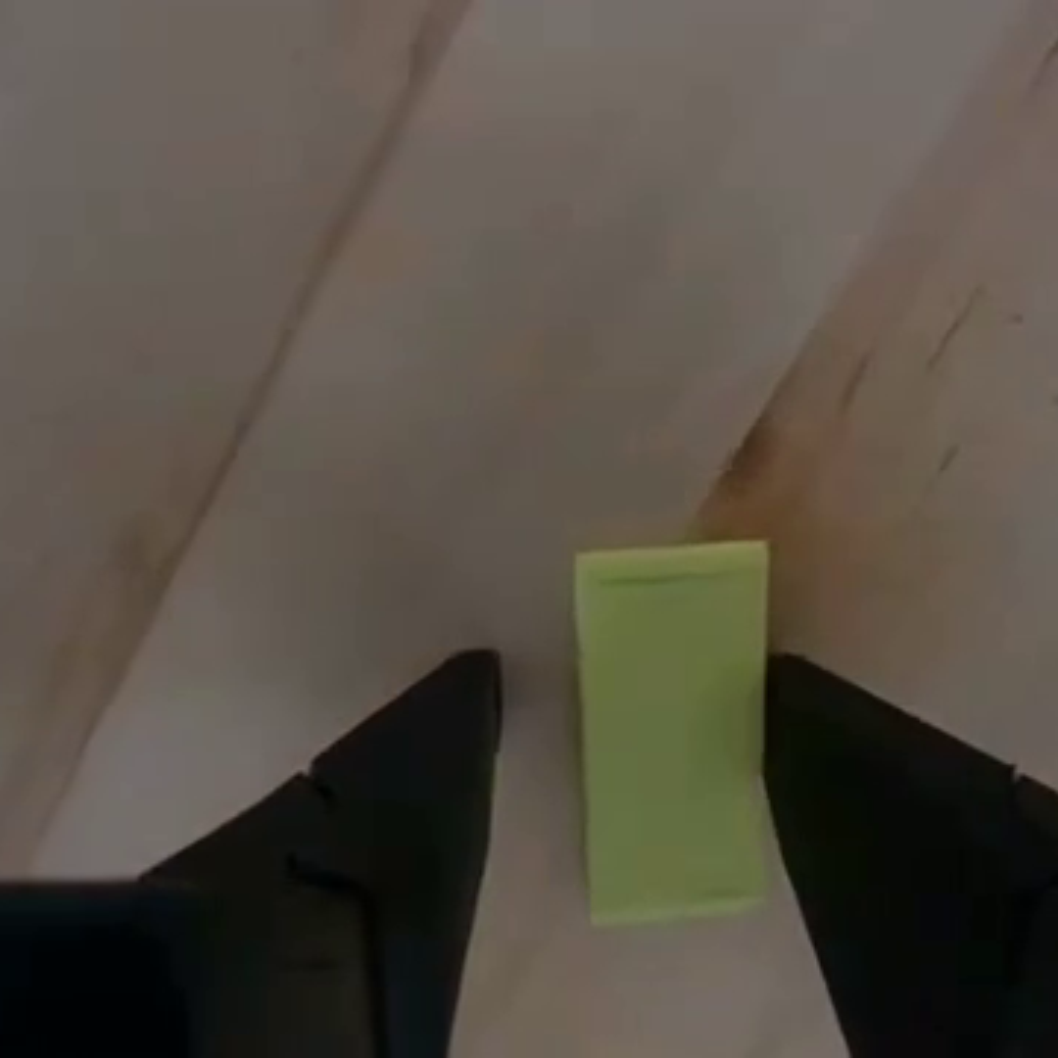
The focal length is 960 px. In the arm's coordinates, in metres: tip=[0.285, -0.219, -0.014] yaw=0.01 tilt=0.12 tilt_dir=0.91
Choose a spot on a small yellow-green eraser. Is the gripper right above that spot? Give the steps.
Small yellow-green eraser: pixel (671, 601)
Going straight down, the gripper lands at: (637, 703)
Offset right in the image: about 0.002 m
Offset up in the image: about 0.014 m
Image right, in the arm's axes = (cos(yaw), sin(yaw)) = (cos(0.01), sin(0.01)) = (1.000, 0.010)
Image up, in the arm's axes = (-sin(yaw), cos(yaw)) = (-0.010, 1.000)
Move = offset right * image right + offset up * image up = 0.002 * (1.000, 0.010) + 0.014 * (-0.010, 1.000) = (0.002, 0.014) m
Target = tip + move = (0.285, -0.219) + (0.002, 0.014) = (0.287, -0.205) m
Length of the move = sqrt(0.002^2 + 0.014^2) = 0.014 m
Lined up (within 0.02 m)? 0.014 < 0.02, so yes
